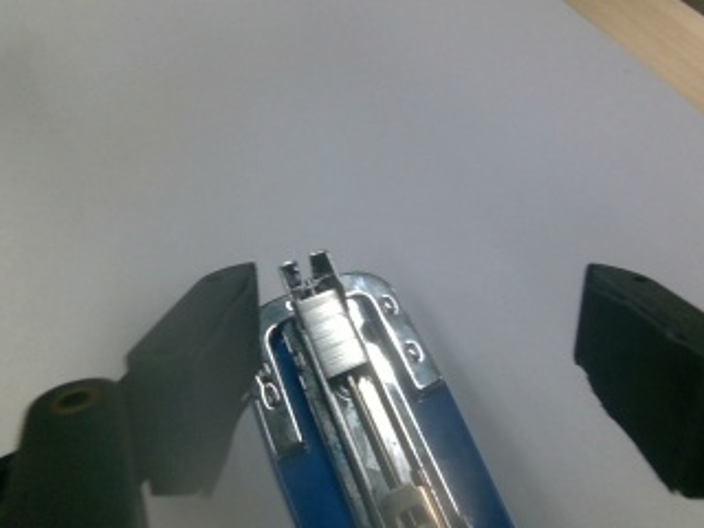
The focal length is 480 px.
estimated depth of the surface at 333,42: 252 mm.
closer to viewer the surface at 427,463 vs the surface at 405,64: The surface at 427,463.
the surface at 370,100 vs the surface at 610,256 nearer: The surface at 610,256.
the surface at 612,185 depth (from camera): 195 mm.
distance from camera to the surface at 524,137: 212 mm.
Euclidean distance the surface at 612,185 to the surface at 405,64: 116 mm.
